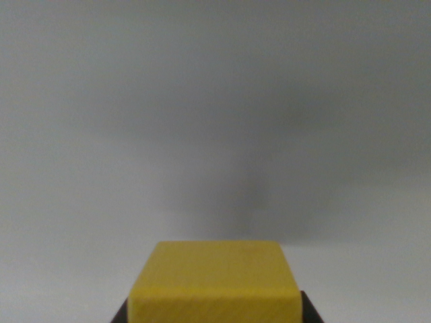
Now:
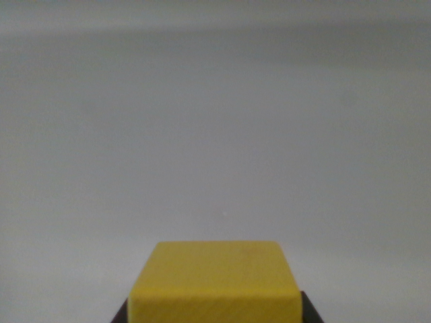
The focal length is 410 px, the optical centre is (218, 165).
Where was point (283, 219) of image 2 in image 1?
[339, 301]
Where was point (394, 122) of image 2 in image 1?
out of view
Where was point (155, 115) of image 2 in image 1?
[84, 94]
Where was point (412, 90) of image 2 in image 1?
out of view
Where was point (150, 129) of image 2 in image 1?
[74, 122]
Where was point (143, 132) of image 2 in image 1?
[59, 128]
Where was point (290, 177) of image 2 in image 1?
[354, 218]
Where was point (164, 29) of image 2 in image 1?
out of view
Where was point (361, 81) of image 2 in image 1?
out of view
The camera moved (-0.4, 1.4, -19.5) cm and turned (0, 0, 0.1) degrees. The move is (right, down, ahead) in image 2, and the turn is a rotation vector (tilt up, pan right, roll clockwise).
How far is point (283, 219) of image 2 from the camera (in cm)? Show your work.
Match in image 1: (339, 301)
Lens distortion: small
Corrected for the turn = (339, 301) rotated by (0, 0, -0.1) degrees = (339, 301)
Disparity in y = 301 - 219 = 82 px
Pixels from centre = 301 - 165 = 136 px
Depth = (focal length * move down - pixels from centre * move ahead) / disparity = (410 * 1.4 - 136 * (-19.5)) / 82 = (574 - (-2652)) / 82 = 3226 / 82 = 39.3 cm
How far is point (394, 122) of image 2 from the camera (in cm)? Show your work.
Match in image 1: out of view, so can't triangulate
Depth by eye ≈ 38.3 cm
